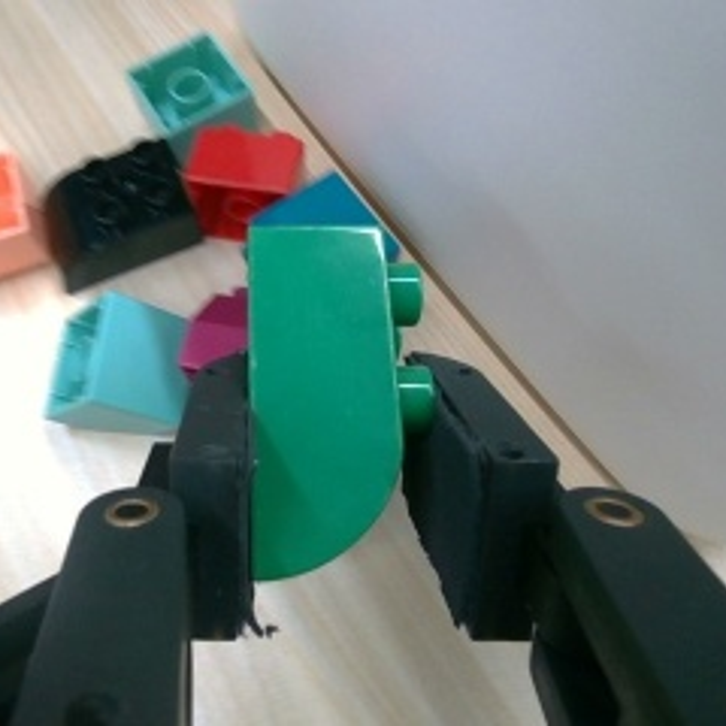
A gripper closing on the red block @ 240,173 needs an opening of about 3.1 cm.
